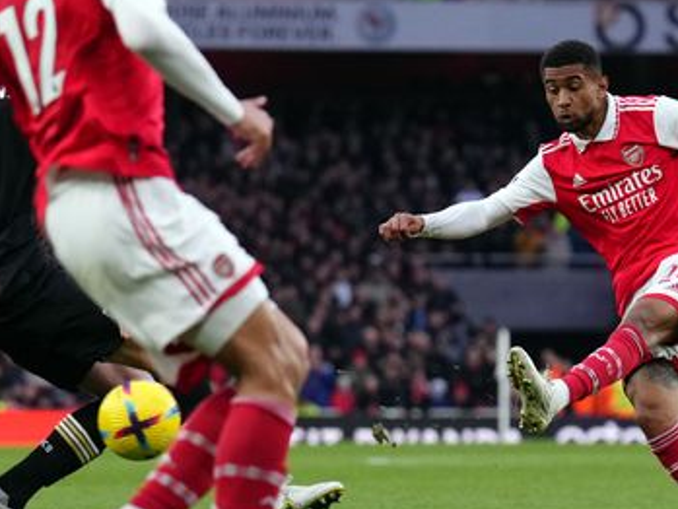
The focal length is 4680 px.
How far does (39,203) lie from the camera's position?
12925 mm

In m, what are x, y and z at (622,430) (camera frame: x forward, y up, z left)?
(59.49, -2.24, -3.61)

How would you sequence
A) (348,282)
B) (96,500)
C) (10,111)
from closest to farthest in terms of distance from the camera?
(10,111)
(96,500)
(348,282)

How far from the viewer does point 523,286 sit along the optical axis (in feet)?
244

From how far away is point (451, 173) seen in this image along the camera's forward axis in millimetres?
75847

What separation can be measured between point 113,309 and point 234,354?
37 cm

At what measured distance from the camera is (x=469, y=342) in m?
67.4

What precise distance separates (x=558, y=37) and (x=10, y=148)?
5612 centimetres

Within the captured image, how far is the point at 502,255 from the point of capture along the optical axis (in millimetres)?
74152

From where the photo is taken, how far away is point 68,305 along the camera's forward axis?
18026mm

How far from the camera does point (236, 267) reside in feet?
41.0

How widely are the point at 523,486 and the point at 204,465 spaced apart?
21.1 metres

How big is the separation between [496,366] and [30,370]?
143 ft

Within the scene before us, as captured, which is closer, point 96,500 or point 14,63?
point 14,63

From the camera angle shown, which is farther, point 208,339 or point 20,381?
point 20,381

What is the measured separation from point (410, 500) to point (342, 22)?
44.9 metres

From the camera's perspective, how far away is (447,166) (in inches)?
3003

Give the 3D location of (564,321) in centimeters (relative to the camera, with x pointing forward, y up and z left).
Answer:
(7433, -107, -358)

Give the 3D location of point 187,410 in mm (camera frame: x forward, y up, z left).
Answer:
(19459, -650, 629)

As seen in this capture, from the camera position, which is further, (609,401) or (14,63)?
(609,401)

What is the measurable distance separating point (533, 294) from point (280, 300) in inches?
413

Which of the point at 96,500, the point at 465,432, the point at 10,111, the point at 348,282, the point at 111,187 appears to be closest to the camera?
the point at 111,187

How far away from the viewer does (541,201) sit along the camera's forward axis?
67.0 feet
